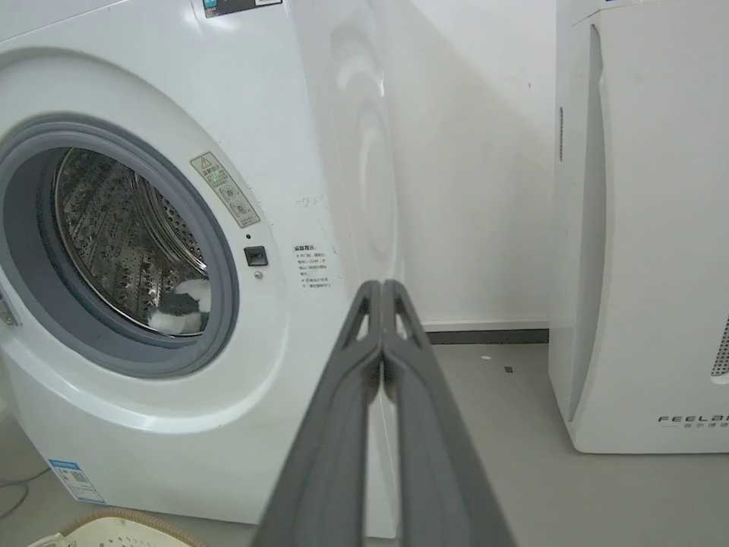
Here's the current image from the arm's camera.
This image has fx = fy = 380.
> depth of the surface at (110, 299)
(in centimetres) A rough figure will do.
around 61 cm
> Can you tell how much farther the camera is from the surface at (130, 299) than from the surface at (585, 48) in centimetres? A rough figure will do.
around 21 cm
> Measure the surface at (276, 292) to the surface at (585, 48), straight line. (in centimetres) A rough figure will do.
around 46 cm
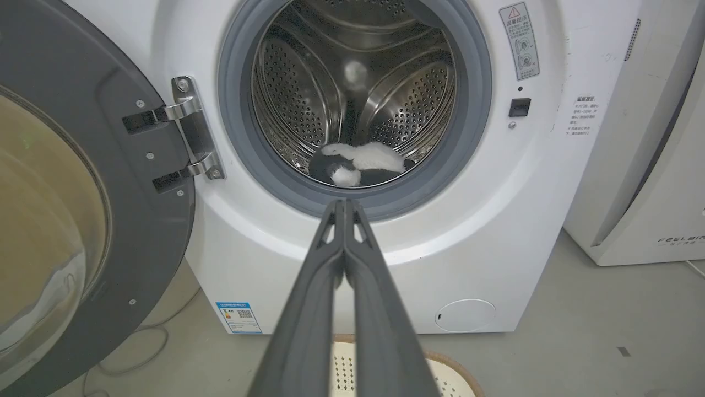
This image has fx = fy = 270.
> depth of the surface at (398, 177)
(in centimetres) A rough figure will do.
around 48 cm
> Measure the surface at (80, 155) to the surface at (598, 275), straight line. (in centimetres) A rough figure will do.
around 103 cm
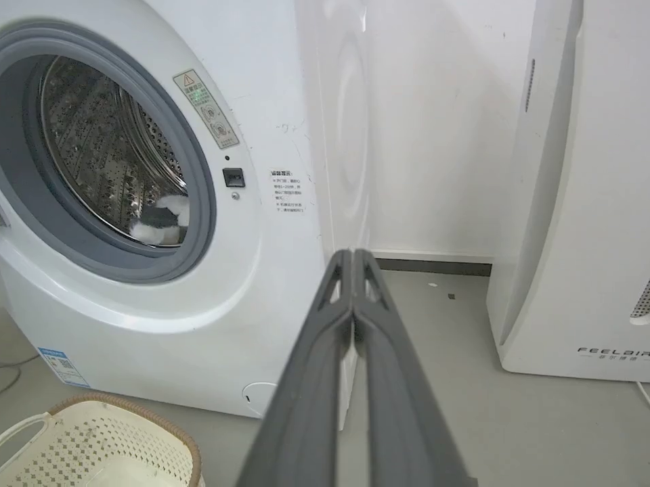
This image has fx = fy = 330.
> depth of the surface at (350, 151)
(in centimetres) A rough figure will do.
around 54 cm
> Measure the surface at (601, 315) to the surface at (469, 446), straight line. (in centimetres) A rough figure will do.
around 31 cm
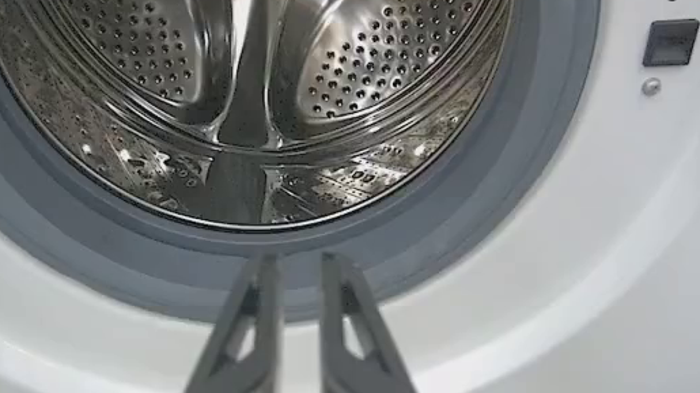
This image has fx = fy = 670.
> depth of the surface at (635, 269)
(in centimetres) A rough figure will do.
around 38 cm
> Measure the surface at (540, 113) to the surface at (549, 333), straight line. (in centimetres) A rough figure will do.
around 14 cm
